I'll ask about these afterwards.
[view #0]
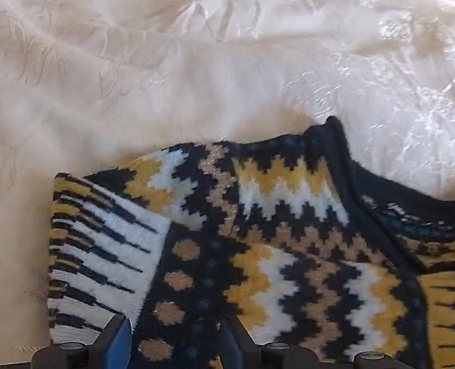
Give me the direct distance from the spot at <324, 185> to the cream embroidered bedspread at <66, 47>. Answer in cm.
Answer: 20.1
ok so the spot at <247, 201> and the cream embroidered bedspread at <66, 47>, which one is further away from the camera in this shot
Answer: cream embroidered bedspread at <66, 47>
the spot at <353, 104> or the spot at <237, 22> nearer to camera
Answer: spot at <353, 104>
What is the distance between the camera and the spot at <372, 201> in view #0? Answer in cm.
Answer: 27.7
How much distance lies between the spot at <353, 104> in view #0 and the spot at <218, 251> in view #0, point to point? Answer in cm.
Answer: 16.9
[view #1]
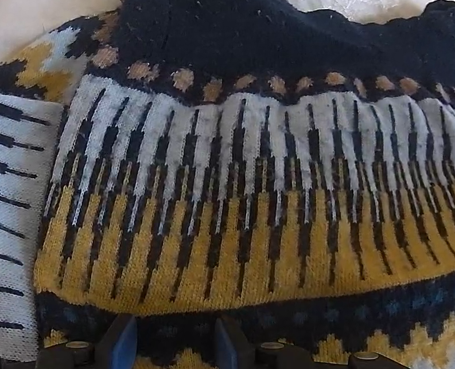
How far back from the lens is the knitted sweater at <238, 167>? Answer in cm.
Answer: 17.0
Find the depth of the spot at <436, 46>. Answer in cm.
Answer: 25.1
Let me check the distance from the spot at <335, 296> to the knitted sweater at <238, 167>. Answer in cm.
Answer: 6.3
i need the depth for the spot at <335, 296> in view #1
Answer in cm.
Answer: 15.1
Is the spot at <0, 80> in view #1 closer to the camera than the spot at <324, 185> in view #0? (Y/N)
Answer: Y
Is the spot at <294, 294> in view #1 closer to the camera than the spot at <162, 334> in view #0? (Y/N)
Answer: Y
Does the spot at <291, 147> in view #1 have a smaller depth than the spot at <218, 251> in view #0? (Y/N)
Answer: Y
